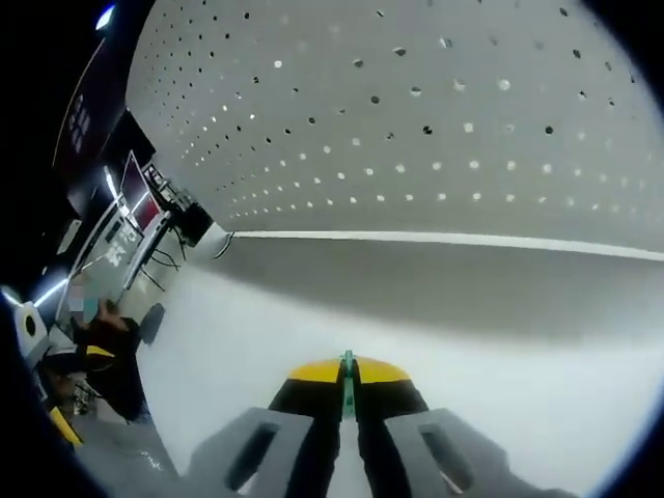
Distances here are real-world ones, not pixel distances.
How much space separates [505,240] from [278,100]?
0.693 feet

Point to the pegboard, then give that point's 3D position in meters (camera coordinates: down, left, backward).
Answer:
[436,114], at (-0.080, -0.052, -0.099)

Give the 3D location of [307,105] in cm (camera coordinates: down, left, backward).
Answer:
(-10.3, 2.6, -12.4)

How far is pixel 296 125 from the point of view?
14.1 cm

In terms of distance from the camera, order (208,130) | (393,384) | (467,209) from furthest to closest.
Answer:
(208,130), (467,209), (393,384)

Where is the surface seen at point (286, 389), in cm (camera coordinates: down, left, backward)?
(5.0, 2.2, -6.9)

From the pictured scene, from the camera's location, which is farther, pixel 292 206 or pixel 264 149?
pixel 292 206

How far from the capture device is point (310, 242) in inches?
10.25

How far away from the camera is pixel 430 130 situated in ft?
0.36

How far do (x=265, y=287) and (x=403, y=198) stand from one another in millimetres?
180

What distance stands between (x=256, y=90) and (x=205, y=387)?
297 mm

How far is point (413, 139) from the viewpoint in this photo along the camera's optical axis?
0.390 feet

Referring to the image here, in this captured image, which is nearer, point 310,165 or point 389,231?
point 310,165

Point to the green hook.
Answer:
(348, 382)

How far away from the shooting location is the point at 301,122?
0.14 meters

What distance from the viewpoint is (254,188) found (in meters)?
0.23

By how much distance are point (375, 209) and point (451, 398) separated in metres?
0.16

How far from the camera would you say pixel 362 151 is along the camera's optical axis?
0.14m

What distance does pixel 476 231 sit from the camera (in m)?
0.15
